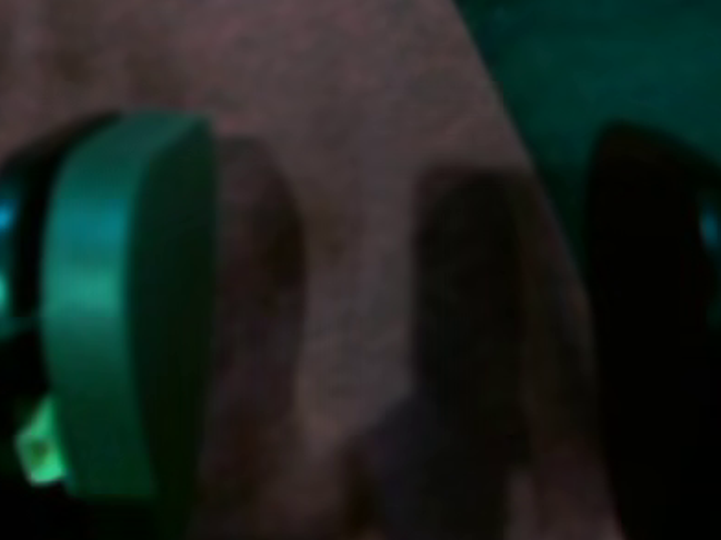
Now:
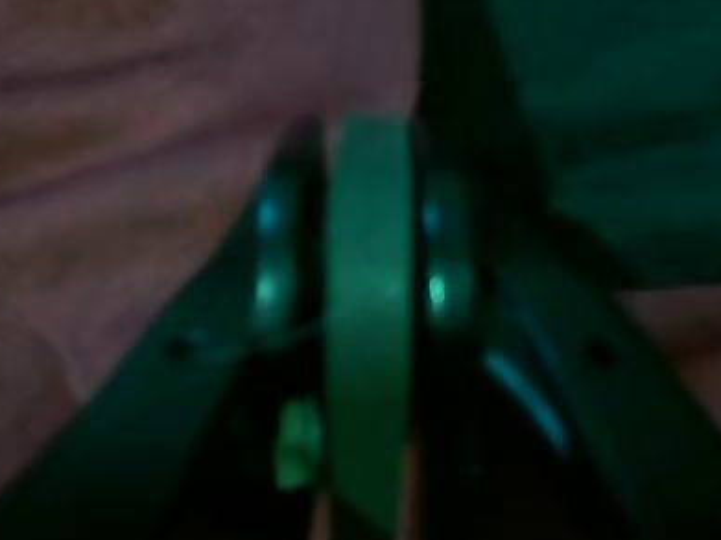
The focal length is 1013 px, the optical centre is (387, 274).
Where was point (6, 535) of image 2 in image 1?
on the gripper
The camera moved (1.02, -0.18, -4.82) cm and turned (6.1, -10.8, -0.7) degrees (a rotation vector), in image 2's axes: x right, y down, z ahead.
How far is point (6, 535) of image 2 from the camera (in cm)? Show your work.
Match in image 1: it moves with the camera, so can't triangulate
Depth by eye ≈ 6.3 cm
